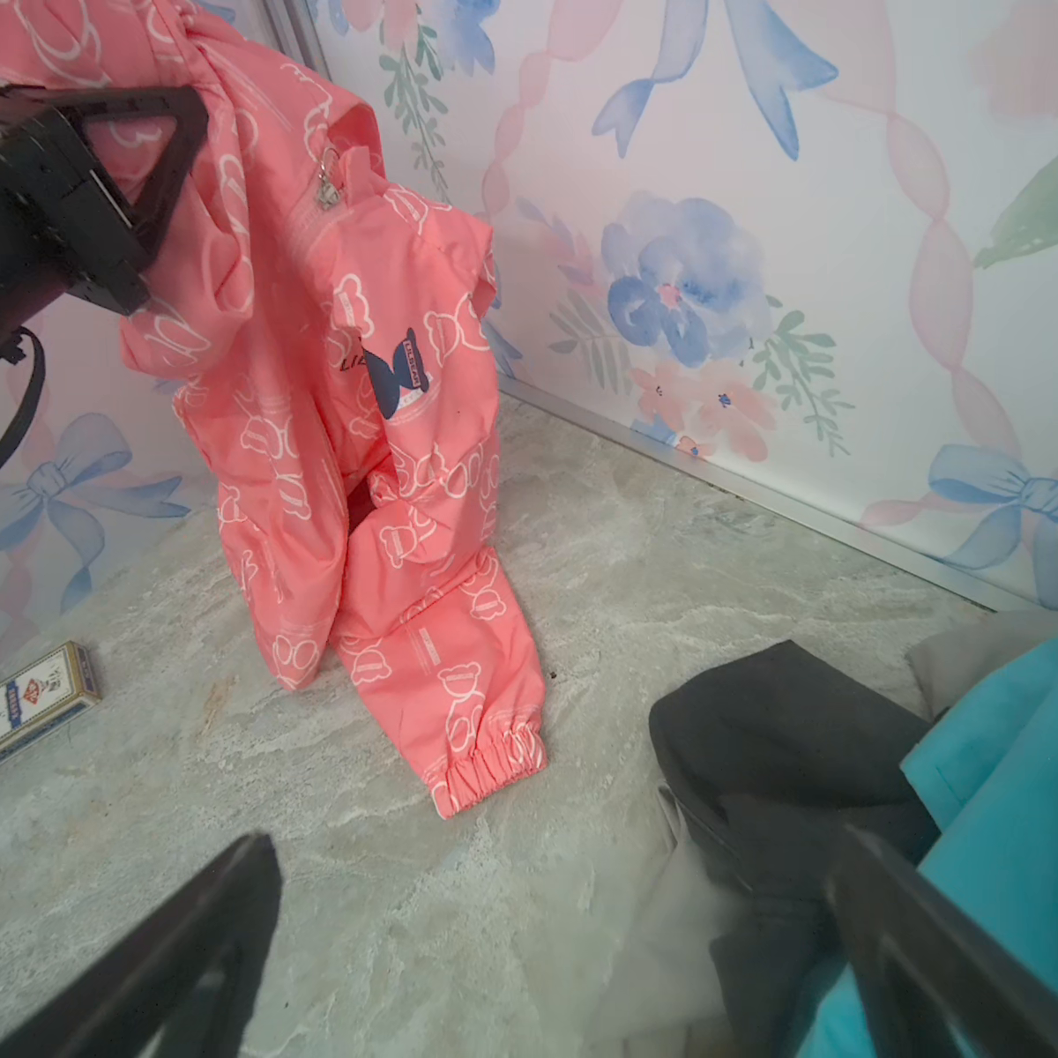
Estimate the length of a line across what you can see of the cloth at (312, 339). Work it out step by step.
Physical size ≈ 21.1 cm
Opposite edges: (177, 412), (489, 245)
Apparent size = √((489 - 177)² + (412 - 245)²) = 354 px
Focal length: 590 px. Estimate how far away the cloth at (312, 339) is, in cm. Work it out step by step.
Distance = focal length × physical size / apparent size = 590 × 21.1 / 354 = 35.2 cm
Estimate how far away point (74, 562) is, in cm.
58.7
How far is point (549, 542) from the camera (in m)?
0.529
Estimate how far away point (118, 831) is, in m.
0.417
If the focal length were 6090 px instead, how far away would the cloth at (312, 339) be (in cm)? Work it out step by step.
Distance = focal length × physical size / apparent size = 6090 × 21.1 / 354 = 363.0 cm
